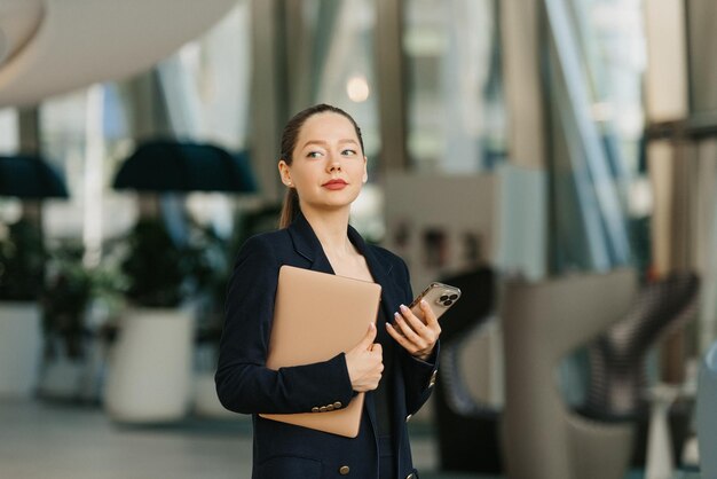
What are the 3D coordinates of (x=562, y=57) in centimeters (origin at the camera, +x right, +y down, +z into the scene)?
(195, -173, 1615)

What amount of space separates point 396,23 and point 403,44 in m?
0.25

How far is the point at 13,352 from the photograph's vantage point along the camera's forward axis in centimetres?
2083

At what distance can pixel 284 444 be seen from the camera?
2.83 metres

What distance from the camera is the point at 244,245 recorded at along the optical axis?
2.82 meters

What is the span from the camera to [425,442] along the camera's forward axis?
15213mm

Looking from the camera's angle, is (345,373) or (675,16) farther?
(675,16)

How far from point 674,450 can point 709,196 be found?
8.03 ft

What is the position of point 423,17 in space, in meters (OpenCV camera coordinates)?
(0.73, -2.51, 19.23)

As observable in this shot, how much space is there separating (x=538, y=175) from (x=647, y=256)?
1207 mm

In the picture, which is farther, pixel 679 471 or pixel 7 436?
pixel 7 436

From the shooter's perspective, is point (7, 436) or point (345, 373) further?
point (7, 436)

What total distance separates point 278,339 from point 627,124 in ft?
42.1

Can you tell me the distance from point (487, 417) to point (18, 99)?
4001 mm

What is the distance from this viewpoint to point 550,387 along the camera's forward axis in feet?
32.1

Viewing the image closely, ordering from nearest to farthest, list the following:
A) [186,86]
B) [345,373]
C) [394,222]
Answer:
[345,373] → [394,222] → [186,86]

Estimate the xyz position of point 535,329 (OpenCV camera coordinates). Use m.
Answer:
(1.03, 0.52, 9.86)

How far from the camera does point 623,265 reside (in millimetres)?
15516

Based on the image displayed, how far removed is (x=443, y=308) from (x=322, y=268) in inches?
8.7

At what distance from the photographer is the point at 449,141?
1877 cm

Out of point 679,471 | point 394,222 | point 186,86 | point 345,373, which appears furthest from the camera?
point 186,86

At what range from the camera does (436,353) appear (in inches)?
113

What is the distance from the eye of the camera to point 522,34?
16.8 metres
